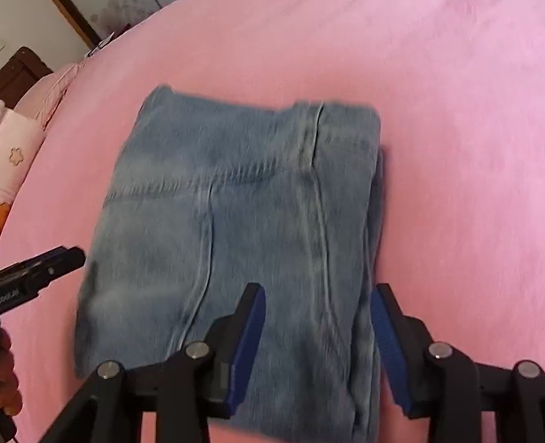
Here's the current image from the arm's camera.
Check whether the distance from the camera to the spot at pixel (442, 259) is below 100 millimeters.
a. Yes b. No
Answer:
b
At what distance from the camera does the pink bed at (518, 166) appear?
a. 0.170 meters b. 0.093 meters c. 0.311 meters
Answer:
a
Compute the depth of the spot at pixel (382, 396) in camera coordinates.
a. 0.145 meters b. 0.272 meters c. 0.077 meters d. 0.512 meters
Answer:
a
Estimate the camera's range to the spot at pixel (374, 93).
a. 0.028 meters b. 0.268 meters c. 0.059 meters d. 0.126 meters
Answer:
b
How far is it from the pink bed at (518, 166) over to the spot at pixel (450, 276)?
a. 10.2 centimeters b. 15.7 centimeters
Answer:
a
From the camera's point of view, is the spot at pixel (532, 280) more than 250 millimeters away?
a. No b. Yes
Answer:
a
